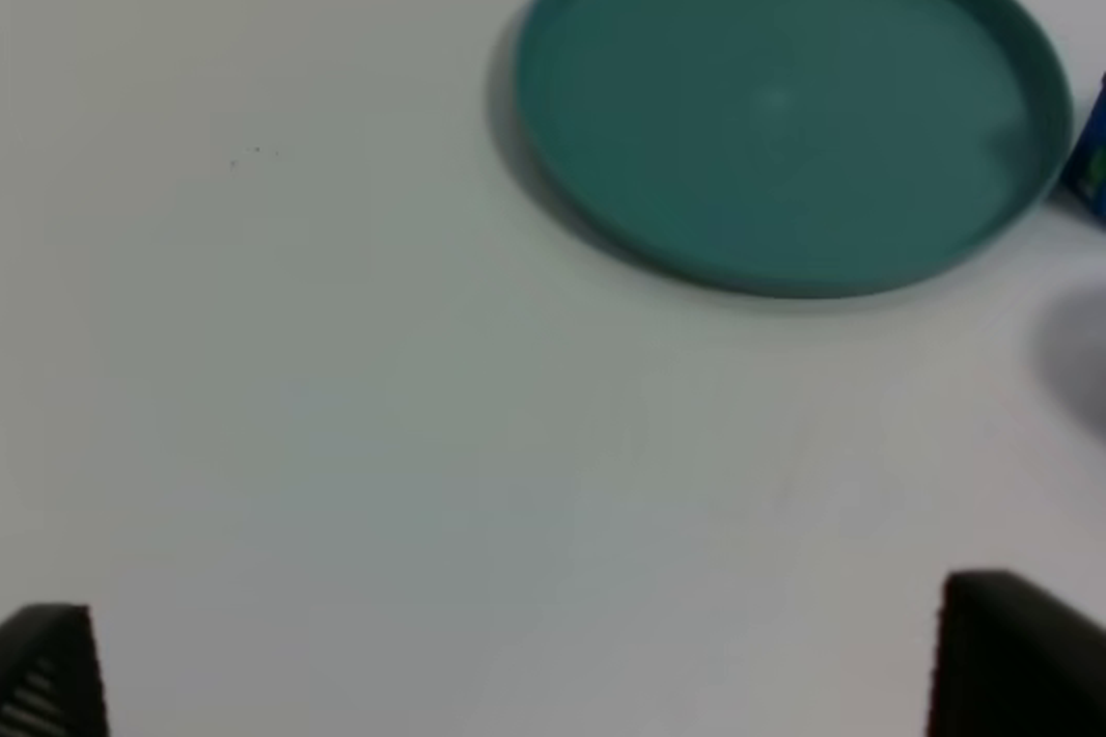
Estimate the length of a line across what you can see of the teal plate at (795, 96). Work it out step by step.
Physical size ~ 20.3 cm
Opposite edges: (513, 102), (1071, 102)
Size in pixels = 1071 - 513 = 558 px
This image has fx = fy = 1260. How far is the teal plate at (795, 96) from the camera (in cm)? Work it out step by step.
Depth = focal length * physical size / size in pixels = 1260 * 20.3 / 558 = 45.8 cm
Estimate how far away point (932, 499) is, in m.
0.369
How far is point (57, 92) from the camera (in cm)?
49.6
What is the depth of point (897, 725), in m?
0.324
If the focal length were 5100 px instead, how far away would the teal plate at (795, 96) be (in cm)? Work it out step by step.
Depth = focal length * physical size / size in pixels = 5100 * 20.3 / 558 = 185.5 cm
